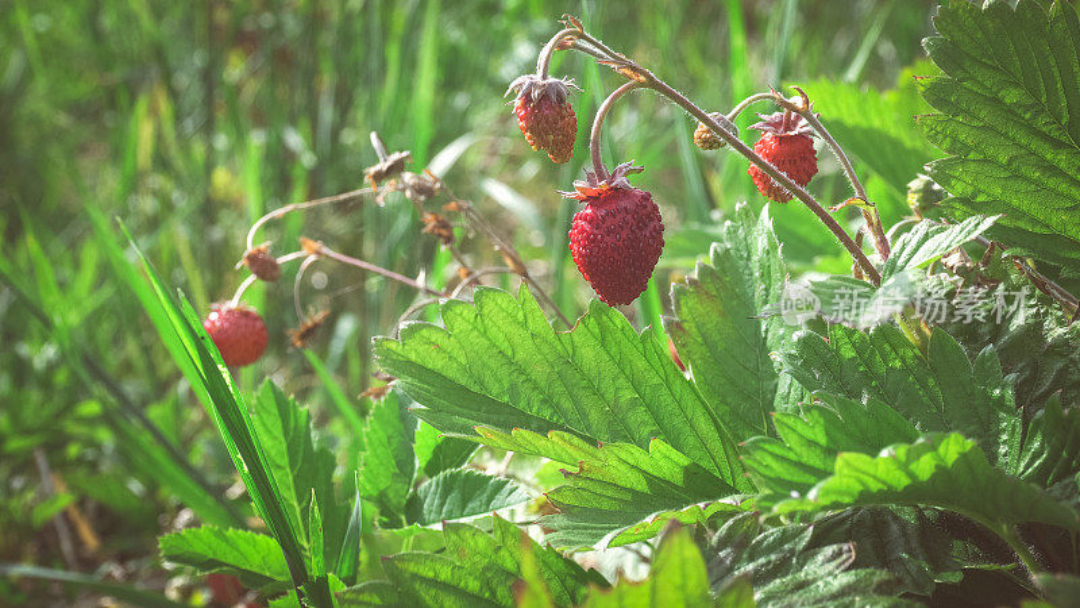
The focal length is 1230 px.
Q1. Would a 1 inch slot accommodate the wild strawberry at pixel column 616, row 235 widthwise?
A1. yes

